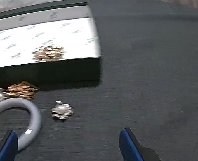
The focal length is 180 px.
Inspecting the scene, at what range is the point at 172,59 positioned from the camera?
0.252 meters

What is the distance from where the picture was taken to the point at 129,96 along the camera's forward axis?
0.656 feet

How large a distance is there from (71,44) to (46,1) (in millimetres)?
379

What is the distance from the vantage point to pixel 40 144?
155 millimetres

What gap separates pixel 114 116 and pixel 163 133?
53 millimetres

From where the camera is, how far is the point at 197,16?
37.9 cm

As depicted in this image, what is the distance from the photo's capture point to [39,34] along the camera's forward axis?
322mm

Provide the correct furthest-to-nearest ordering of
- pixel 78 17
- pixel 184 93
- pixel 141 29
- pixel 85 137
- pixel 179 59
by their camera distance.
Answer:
pixel 78 17 > pixel 141 29 > pixel 179 59 > pixel 184 93 > pixel 85 137

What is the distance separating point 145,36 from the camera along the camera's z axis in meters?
0.303

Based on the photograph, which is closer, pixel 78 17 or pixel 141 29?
pixel 141 29

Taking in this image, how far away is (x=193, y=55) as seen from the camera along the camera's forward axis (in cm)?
26.0

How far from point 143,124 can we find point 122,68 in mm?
91

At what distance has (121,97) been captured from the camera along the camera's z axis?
199 millimetres

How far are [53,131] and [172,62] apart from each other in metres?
0.186

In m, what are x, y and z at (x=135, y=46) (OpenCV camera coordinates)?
(0.059, -0.053, 0.278)

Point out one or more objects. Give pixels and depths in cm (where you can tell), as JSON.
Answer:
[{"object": "pale jade bangle", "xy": [10, 125]}, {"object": "white floor", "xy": [10, 54], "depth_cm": 27.5}, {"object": "gold brooch", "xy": [21, 90], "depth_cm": 19.7}]

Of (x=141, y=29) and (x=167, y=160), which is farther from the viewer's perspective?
(x=141, y=29)

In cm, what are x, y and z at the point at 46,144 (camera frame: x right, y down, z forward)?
(-4.8, 6.0, 15.5)
